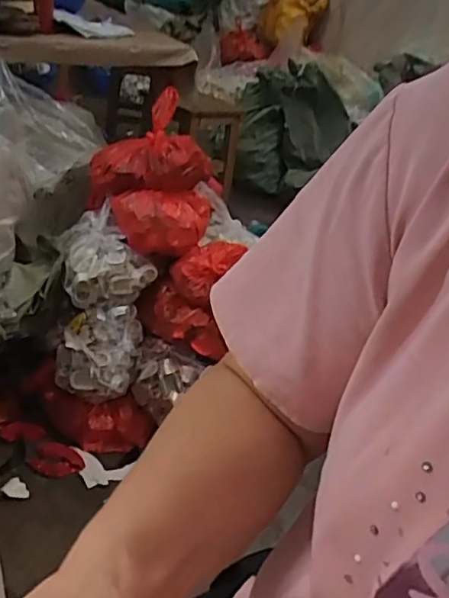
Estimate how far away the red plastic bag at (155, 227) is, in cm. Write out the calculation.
Edge pixels: (111, 208), (211, 210)
Physical span: about 22.5 cm
Apparent span = sqrt((211 - 111)^2 + (210 - 208)^2) = 100 px
Focal length: about 600 px
Distance = focal length * physical span / apparent span = 600 * 22.5 / 100 = 135.0 cm
